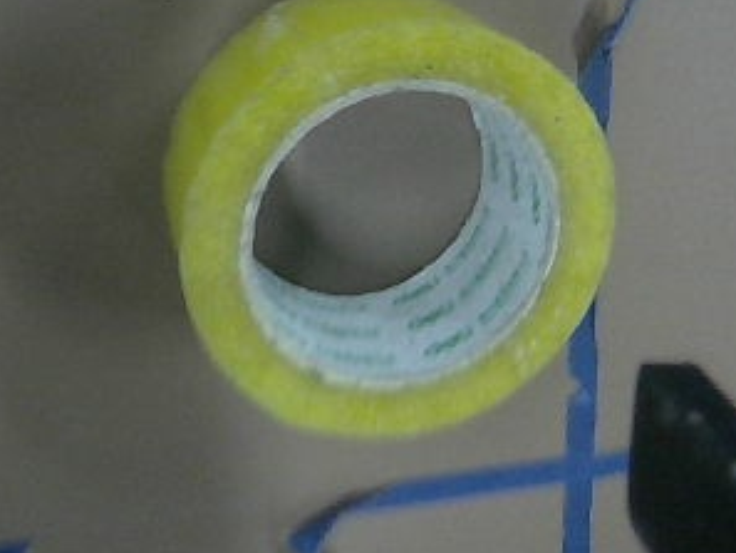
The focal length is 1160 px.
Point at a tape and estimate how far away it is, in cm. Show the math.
Pixel: (402, 360)
Edge pixels: (178, 250), (610, 163)
Apparent size = √((610 − 178)² + (250 − 163)²) = 441 px
Actual size ≈ 10.9 cm
Depth = focal length × actual size ÷ apparent size = 1160 × 10.9 ÷ 441 = 28.7 cm
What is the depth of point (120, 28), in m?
0.314
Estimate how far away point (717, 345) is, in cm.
36.5
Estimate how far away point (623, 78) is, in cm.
33.4
